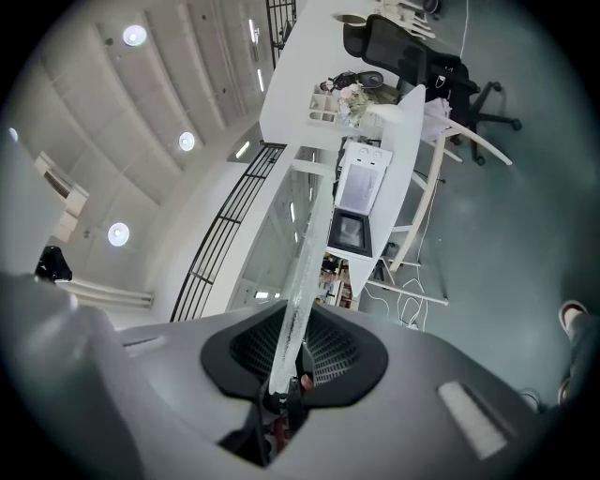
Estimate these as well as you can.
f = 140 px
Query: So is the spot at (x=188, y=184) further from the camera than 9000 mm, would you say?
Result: No.
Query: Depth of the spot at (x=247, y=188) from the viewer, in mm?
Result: 3512 mm.
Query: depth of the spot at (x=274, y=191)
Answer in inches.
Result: 128.4 in.
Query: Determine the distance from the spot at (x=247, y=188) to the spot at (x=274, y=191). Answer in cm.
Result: 84.7 cm.
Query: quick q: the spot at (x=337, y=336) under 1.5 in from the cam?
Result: No.
